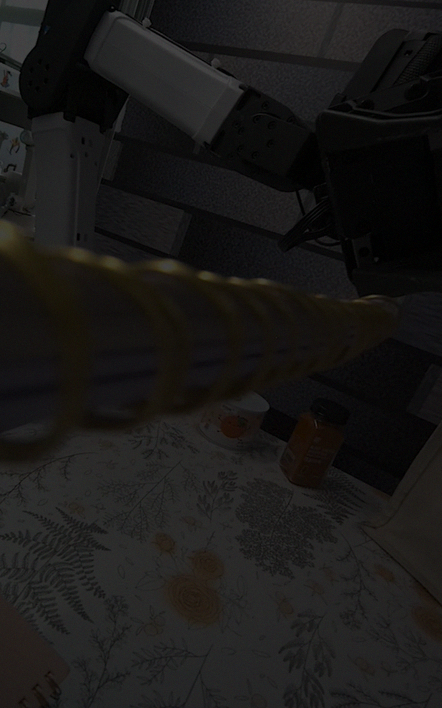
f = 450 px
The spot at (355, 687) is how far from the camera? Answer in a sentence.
Relative to the camera, the spot at (355, 687) sits at a depth of 361 millimetres.

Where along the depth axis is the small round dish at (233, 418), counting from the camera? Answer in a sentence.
The distance from the camera to the small round dish at (233, 418) is 605 millimetres.

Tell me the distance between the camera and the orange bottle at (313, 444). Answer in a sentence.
The camera is separated from the orange bottle at (313, 444) by 572 millimetres.

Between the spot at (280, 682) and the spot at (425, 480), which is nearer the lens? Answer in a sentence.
Of the spot at (425, 480) and the spot at (280, 682), the one in front from the camera's view is the spot at (280, 682).

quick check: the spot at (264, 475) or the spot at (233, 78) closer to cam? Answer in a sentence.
Of the spot at (233, 78) and the spot at (264, 475), the one nearer the lens is the spot at (233, 78).

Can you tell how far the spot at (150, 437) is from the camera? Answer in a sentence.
The spot at (150, 437) appears at a camera distance of 573 millimetres.

